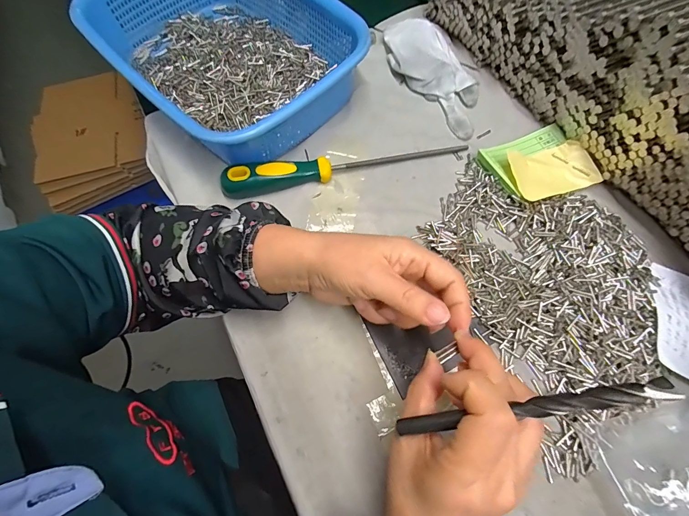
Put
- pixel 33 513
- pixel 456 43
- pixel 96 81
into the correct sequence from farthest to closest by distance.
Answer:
1. pixel 96 81
2. pixel 456 43
3. pixel 33 513

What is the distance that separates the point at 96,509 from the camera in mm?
170

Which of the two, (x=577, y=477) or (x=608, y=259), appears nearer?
(x=577, y=477)

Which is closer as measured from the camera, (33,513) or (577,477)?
(33,513)

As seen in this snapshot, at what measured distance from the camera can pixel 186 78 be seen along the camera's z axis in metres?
0.39

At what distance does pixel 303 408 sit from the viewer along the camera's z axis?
28.0cm

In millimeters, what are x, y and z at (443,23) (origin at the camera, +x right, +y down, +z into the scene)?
(120, -286, 428)

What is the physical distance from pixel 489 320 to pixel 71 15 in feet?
1.65

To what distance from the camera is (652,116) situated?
28.8cm

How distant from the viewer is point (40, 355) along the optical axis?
0.657ft

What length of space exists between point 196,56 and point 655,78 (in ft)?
1.45

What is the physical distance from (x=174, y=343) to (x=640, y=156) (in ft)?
2.93

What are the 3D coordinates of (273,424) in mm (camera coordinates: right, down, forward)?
(-56, 131, 277)

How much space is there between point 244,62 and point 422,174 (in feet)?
0.77

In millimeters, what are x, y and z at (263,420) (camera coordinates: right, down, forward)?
(-64, 129, 279)

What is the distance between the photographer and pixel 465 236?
12.86 inches

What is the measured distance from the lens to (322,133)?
15.14 inches

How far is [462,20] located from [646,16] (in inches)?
8.06

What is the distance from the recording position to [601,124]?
1.068 feet

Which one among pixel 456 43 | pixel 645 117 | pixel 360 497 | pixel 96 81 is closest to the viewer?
pixel 360 497

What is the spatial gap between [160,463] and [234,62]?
388 mm

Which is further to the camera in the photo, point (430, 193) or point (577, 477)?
point (430, 193)

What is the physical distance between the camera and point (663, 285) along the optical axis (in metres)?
0.30
